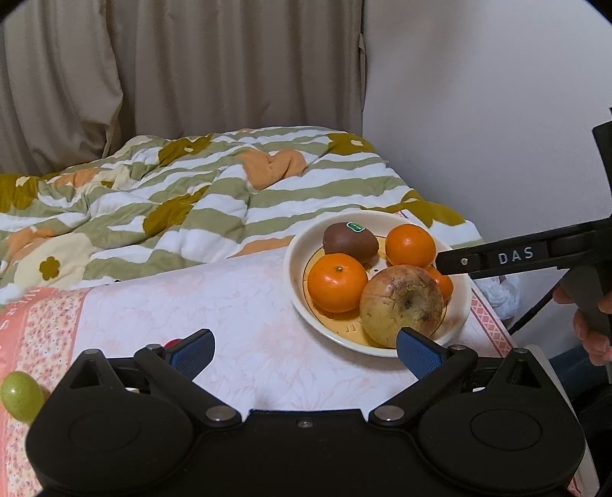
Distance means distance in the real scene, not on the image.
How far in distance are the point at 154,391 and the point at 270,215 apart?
2.204 feet

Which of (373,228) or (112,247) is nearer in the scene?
(373,228)

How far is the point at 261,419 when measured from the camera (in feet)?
0.198

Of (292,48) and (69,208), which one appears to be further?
(292,48)

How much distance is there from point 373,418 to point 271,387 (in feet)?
0.614

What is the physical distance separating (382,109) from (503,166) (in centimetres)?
64.6

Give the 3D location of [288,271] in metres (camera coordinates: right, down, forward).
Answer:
(-0.017, 0.005, 0.277)

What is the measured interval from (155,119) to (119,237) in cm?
79.3

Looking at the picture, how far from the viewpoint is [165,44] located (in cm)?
84.1

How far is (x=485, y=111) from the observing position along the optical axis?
23.34 inches

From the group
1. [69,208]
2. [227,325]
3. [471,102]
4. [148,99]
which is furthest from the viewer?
[148,99]

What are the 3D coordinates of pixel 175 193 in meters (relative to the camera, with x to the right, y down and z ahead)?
(-0.386, -0.215, 0.766)

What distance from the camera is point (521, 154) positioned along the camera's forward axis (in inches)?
20.92

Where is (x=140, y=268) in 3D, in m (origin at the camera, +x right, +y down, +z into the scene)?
(-0.351, 0.005, 0.535)

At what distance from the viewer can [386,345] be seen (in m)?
0.223

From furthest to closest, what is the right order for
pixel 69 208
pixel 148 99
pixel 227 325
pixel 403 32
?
pixel 148 99 > pixel 403 32 > pixel 69 208 > pixel 227 325

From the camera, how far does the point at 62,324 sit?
0.820ft

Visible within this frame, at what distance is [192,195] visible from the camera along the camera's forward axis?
76.0 cm

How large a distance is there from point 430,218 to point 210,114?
1132 mm

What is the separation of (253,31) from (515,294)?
138.6cm

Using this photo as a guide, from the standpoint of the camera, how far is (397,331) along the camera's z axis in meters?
0.213

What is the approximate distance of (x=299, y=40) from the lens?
1011 mm

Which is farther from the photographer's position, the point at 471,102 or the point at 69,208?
the point at 69,208
